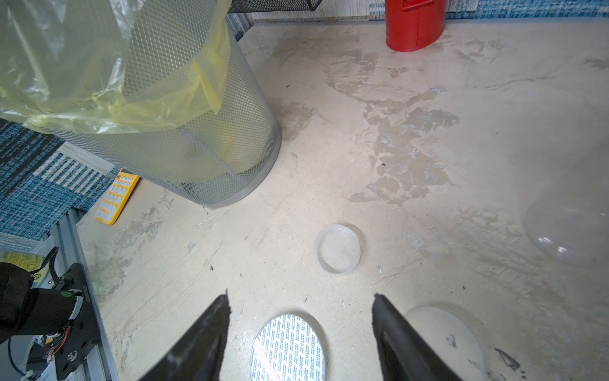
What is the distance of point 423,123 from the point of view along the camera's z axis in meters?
0.295

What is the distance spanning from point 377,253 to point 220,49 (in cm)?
26.9

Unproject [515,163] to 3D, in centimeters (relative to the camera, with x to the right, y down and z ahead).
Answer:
(23.3, -2.5, 23.2)

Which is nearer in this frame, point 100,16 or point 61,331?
point 100,16

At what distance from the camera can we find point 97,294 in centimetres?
38.7

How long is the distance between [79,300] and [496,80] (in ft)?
2.394

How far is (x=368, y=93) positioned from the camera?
0.358m

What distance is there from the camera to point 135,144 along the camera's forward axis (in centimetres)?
22.3

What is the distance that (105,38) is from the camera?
15.3cm

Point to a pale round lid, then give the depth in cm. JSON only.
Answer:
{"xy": [441, 336], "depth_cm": 19.3}

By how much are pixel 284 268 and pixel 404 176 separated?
0.189m

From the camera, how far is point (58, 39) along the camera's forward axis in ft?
0.466

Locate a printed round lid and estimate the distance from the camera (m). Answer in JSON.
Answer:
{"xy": [288, 349], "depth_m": 0.228}

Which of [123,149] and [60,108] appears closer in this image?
[60,108]

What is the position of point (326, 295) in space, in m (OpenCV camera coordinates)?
(0.029, 0.113, 0.244)

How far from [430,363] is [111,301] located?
0.492 metres

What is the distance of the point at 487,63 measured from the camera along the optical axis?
29.9 centimetres

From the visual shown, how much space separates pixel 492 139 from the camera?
0.252 meters

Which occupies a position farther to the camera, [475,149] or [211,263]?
[211,263]

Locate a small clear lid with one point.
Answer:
(337, 248)
